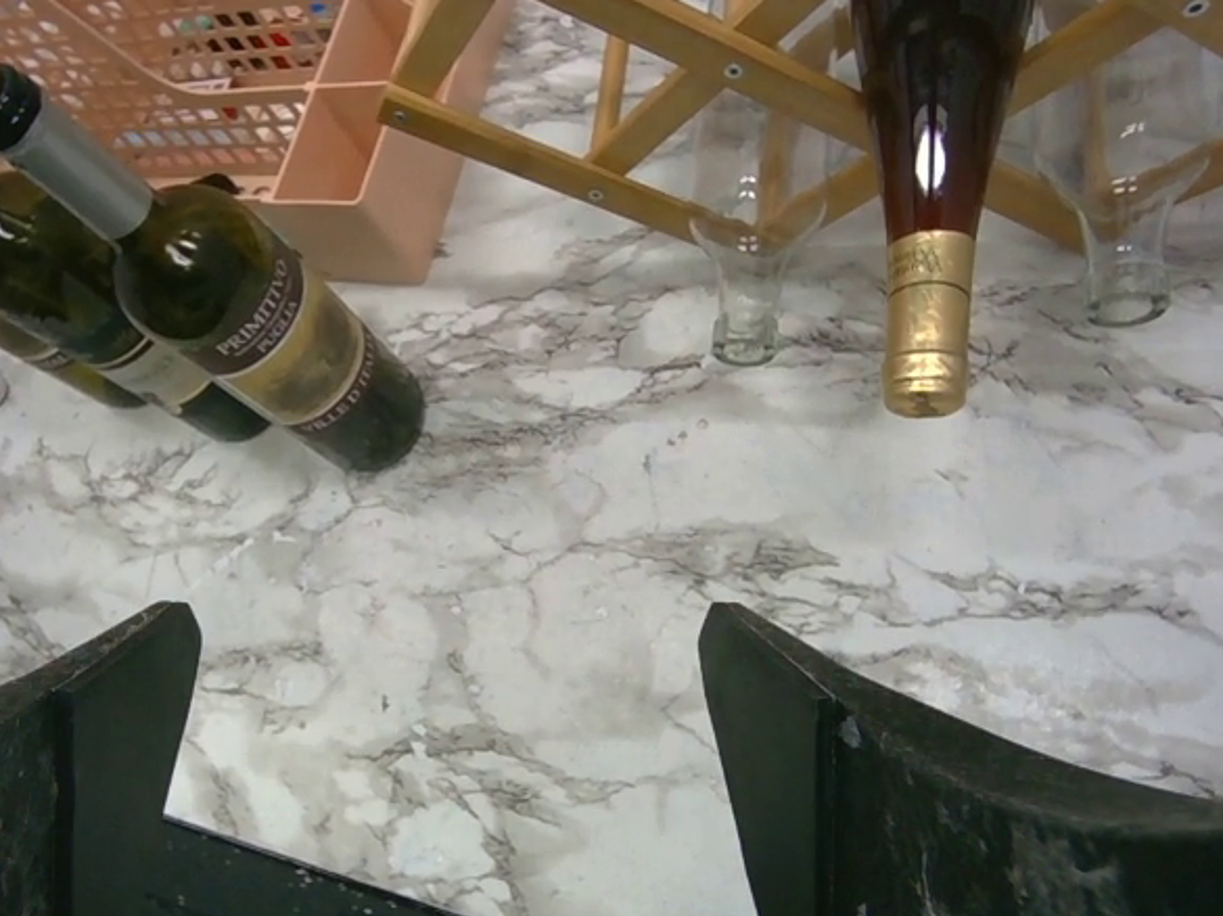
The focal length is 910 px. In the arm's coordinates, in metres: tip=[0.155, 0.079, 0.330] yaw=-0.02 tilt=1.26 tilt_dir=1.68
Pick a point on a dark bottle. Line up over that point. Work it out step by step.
Dark bottle: at (32, 262)
Going straight down, the gripper lands at: (723, 770)
Gap right in the image ≈ -0.275 m
Gap up in the image ≈ 0.228 m
Image right, in the arm's axes = (cos(yaw), sin(yaw)) = (cos(-0.02), sin(-0.02)) = (1.000, -0.020)
Image up, in the arm's axes = (-sin(yaw), cos(yaw)) = (0.020, 1.000)
Move = gap right · image right + gap up · image up = -0.275 · (1.000, -0.020) + 0.228 · (0.020, 1.000) = (-0.270, 0.234) m
Goal = tip + move = (0.155, 0.079) + (-0.270, 0.234) = (-0.115, 0.313) m
Length of the move = √((-0.270)² + 0.234²) = 0.357 m
Already lined up (within 0.02 m)? 0.357 ≥ 0.02, so no
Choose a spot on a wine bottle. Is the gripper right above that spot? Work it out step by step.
Wine bottle: at (216, 287)
Going straight down, the gripper lands at: (723, 770)
Gap right in the image ≈ -0.167 m
Gap up in the image ≈ 0.190 m
Image right, in the arm's axes = (cos(yaw), sin(yaw)) = (cos(-0.02), sin(-0.02)) = (1.000, -0.020)
Image up, in the arm's axes = (-sin(yaw), cos(yaw)) = (0.020, 1.000)
Move = gap right · image right + gap up · image up = -0.167 · (1.000, -0.020) + 0.190 · (0.020, 1.000) = (-0.163, 0.193) m
Goal = tip + move = (0.155, 0.079) + (-0.163, 0.193) = (-0.008, 0.272) m
Length of the move = √((-0.163)² + 0.193²) = 0.253 m
Lined up (within 0.02 m)? 0.253 ≥ 0.02, so no
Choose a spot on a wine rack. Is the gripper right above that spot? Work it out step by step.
Wine rack: at (795, 93)
Going straight down, the gripper lands at: (723, 770)
Gap right in the image ≈ 0.073 m
Gap up in the image ≈ 0.255 m
Image right, in the arm's axes = (cos(yaw), sin(yaw)) = (cos(-0.02), sin(-0.02)) = (1.000, -0.020)
Image up, in the arm's axes = (-sin(yaw), cos(yaw)) = (0.020, 1.000)
Move = gap right · image right + gap up · image up = 0.073 · (1.000, -0.020) + 0.255 · (0.020, 1.000) = (0.078, 0.254) m
Goal = tip + move = (0.155, 0.079) + (0.078, 0.254) = (0.233, 0.333) m
Length of the move = √(0.078² + 0.254²) = 0.266 m
Lined up (within 0.02 m)? 0.266 ≥ 0.02, so no
